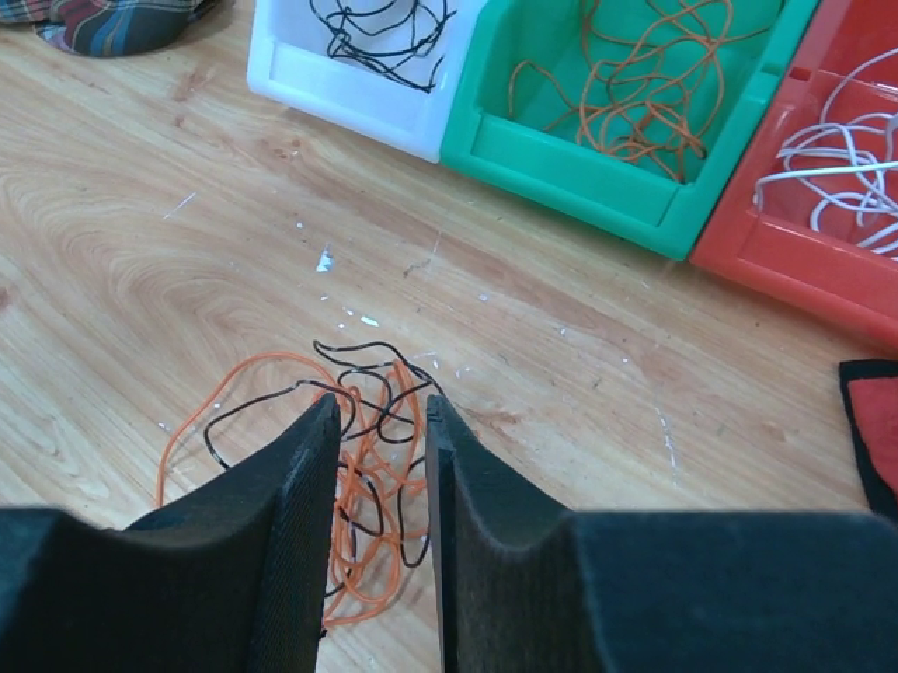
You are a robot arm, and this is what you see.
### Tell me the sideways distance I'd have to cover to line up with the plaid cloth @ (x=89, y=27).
202 mm to the left.

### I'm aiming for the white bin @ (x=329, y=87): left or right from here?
Left.

